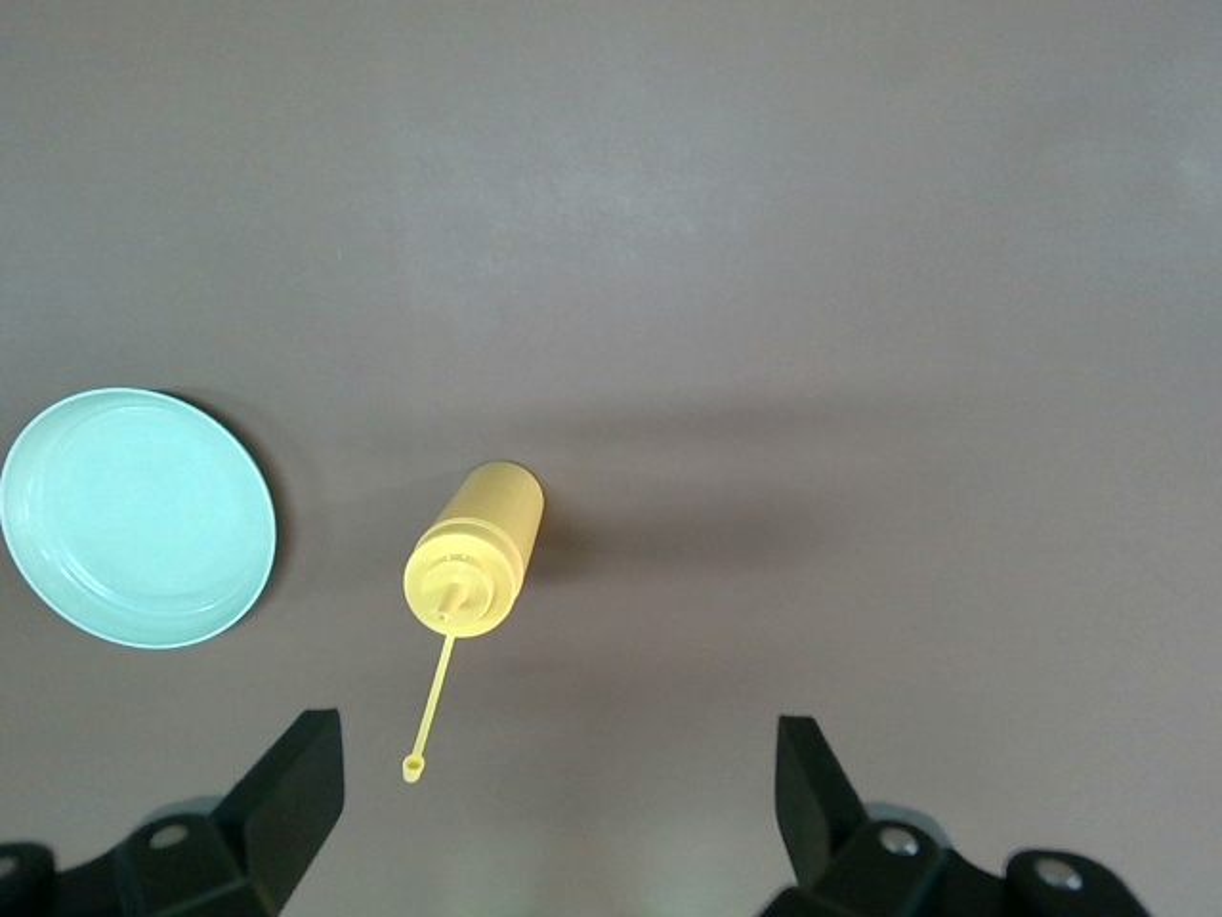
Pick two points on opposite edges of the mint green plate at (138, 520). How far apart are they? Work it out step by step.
Physical span ≈ 19.8 cm
Edges: (137, 390), (137, 646)
Span in the image = 646 − 390 = 256 px
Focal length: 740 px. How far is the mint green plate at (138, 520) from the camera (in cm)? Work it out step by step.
Depth = focal length × physical span ÷ span in the image = 740 × 19.8 ÷ 256 = 57.2 cm
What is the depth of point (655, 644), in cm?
58.6
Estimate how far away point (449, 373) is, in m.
0.537
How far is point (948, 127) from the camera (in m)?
0.500
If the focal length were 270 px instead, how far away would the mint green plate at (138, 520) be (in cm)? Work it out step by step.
Depth = focal length × physical span ÷ span in the image = 270 × 19.8 ÷ 256 = 20.9 cm
